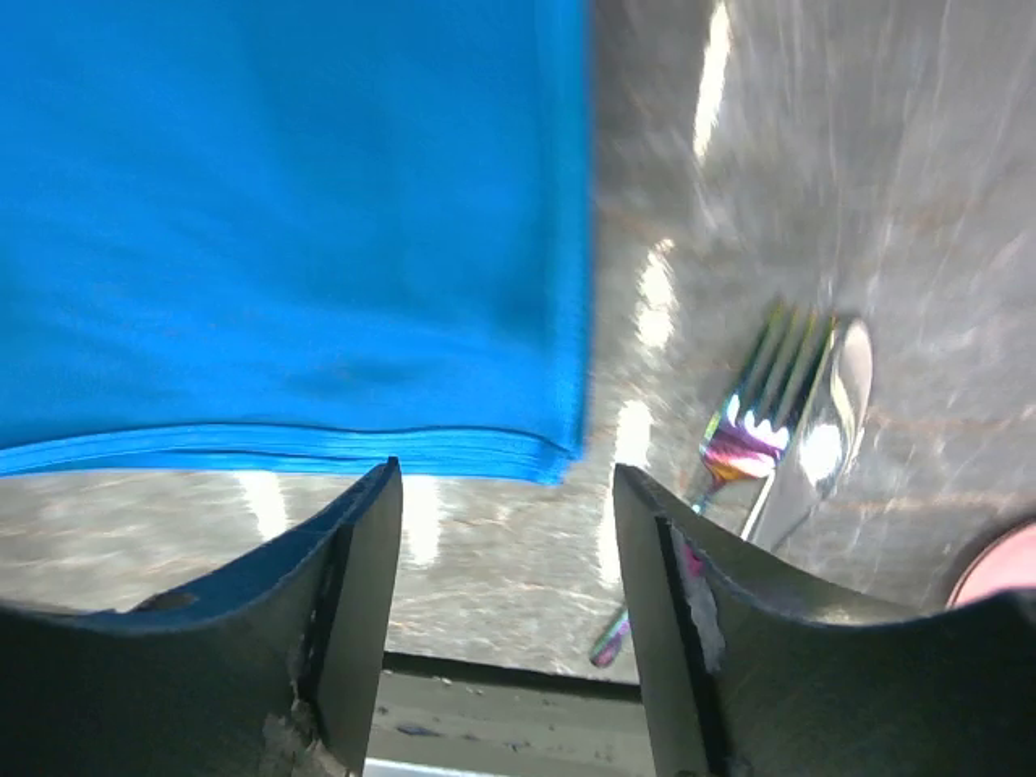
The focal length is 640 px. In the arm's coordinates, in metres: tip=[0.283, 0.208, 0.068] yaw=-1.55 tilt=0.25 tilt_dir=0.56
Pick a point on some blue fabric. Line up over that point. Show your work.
Blue fabric: pixel (297, 222)
Spot straight below the gripper: (532, 342)
Error right in the image ~ -0.067 m
Error up in the image ~ 0.036 m
Image right, in the arm's axes = (cos(yaw), sin(yaw)) = (cos(-1.55), sin(-1.55)) = (0.021, -1.000)
Image up, in the arm's axes = (-sin(yaw), cos(yaw)) = (1.000, 0.021)
Move = error right * image right + error up * image up = -0.067 * (0.021, -1.000) + 0.036 * (1.000, 0.021) = (0.035, 0.068) m
Target = tip + move = (0.283, 0.208) + (0.035, 0.068) = (0.318, 0.276) m
Distance to move = sqrt(0.035**2 + 0.068**2) = 0.076 m
Lined up to begin with (within 0.02 m)? 0.076 >= 0.02, so no
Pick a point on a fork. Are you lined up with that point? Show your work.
Fork: pixel (750, 433)
Spot straight below the gripper: (532, 342)
Error right in the image ~ 0.069 m
Error up in the image ~ -0.022 m
Image right, in the arm's axes = (cos(yaw), sin(yaw)) = (cos(-1.55), sin(-1.55)) = (0.021, -1.000)
Image up, in the arm's axes = (-sin(yaw), cos(yaw)) = (1.000, 0.021)
Move = error right * image right + error up * image up = 0.069 * (0.021, -1.000) + (-0.022) * (1.000, 0.021) = (-0.021, -0.069) m
Target = tip + move = (0.283, 0.208) + (-0.021, -0.069) = (0.262, 0.139) m
Distance to move = sqrt((-0.021)**2 + (-0.069)**2) = 0.072 m
Lined up (within 0.02 m)? 0.072 >= 0.02, so no
